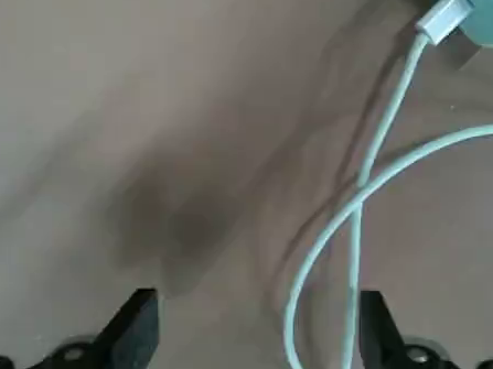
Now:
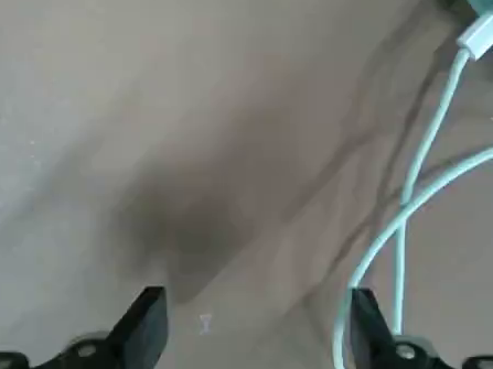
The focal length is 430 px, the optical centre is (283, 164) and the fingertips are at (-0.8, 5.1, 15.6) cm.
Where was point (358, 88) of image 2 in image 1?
[317, 70]
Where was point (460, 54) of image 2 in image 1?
[418, 39]
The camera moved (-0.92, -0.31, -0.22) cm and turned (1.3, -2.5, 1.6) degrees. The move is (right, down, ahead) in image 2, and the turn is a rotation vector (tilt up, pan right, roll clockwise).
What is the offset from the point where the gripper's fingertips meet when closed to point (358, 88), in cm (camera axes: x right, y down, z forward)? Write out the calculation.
In image 1: (317, 70)
Lens distortion: small
Without the rotation = (317, 70) rotated by (-1.3, 2.5, -1.6) degrees = (333, 79)
Disparity in x = 333 - 358 = -25 px
Pixels from centre = 333 - 283 = 50 px
Depth = (focal length · move right - pixels from centre · move ahead) / disparity = (430 · (-0.92) - 50 · (-0.22)) / (-25) = (-395.6 - (-11)) / (-25) = -384.6 / (-25) = 15.4 cm
Right of the camera = (x - centre x) · depth / focal length = (358 - 283) · 15.4 / 430 = 2.7 cm
Down from the camera = (y - centre y) · depth / focal length = (88 - 164) · 15.4 / 430 = -2.7 cm
From the fingertips = (right, down, depth) - fingertips = (2.7, -2.7, 15.4) - (-0.8, 5.1, 15.6) = (3.5, -7.8, -0.2) cm
Between the fingers? no
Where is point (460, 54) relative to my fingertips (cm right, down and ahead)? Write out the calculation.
In image 1: (418, 39)
Lens distortion: small
Without the rotation = (418, 39) rotated by (-1.3, 2.5, -1.6) degrees = (434, 44)
Disparity in x = 434 - 460 = -26 px
Pixels from centre = 434 - 283 = 151 px
Depth = (focal length · move right - pixels from centre · move ahead) / disparity = (430 · (-0.92) - 151 · (-0.22)) / (-26) = (-395.6 - (-33.22)) / (-26) = -362.38 / (-26) = 13.9 cm
Right of the camera = (x - centre x) · depth / focal length = (460 - 283) · 13.9 / 430 = 5.7 cm
Down from the camera = (y - centre y) · depth / focal length = (54 - 164) · 13.9 / 430 = -3.6 cm
From the fingertips = (right, down, depth) - fingertips = (5.7, -3.6, 13.9) - (-0.8, 5.1, 15.6) = (6.5, -8.7, -1.7) cm
Between the fingers? no
